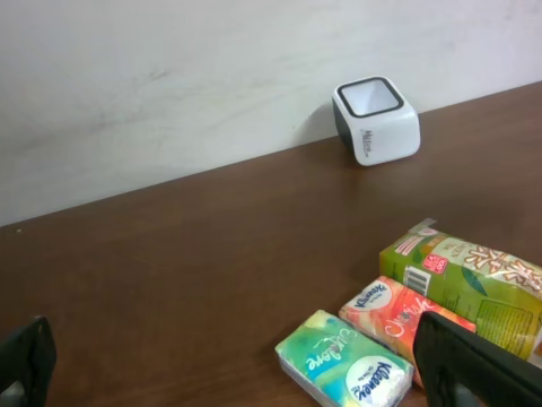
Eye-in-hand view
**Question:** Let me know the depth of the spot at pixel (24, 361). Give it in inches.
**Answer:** 3.0

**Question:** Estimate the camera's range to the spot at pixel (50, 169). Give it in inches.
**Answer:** 23.3

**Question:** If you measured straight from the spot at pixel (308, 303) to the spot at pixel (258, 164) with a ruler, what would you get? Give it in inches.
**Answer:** 12.8

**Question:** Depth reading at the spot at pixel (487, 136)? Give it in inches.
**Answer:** 21.1

